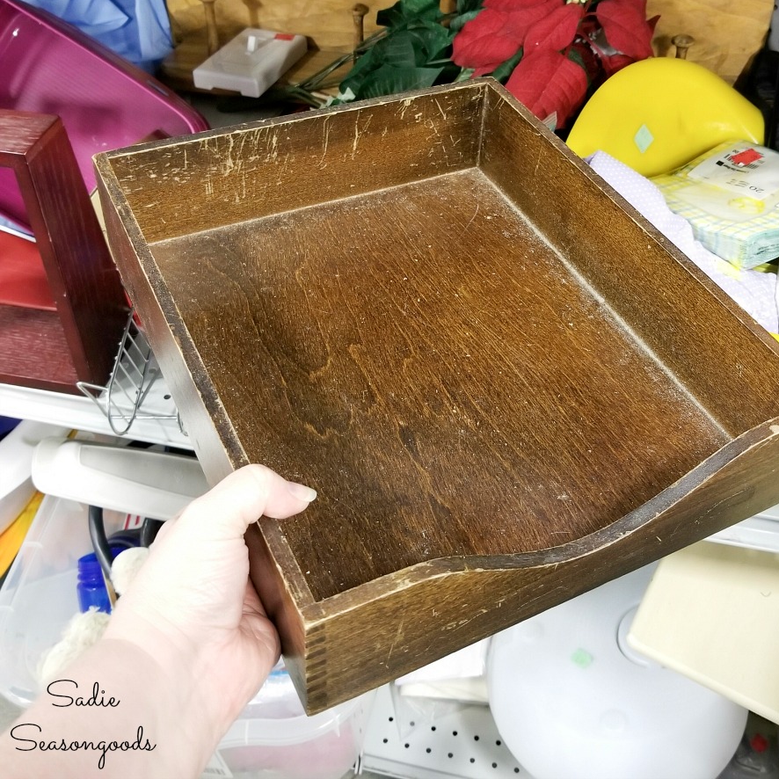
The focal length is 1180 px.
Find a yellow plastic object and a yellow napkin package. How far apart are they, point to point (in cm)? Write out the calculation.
Yellow plastic object: at (664, 116), depth ≈ 108.3 cm
Yellow napkin package: at (755, 200), depth ≈ 98.8 cm
Difference across the image ≈ 10.6 cm
Depth difference = 108.3 - 98.8 = 9.5 cm
Straight-line distance = sqrt(difference across the image^2 + depth difference^2) = sqrt(10.6^2 + 9.5^2) = 14.2 cm
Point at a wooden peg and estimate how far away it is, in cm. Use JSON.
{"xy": [210, 19], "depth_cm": 120.9}
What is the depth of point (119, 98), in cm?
105.2
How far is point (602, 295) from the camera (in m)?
0.833
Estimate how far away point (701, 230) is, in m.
0.980
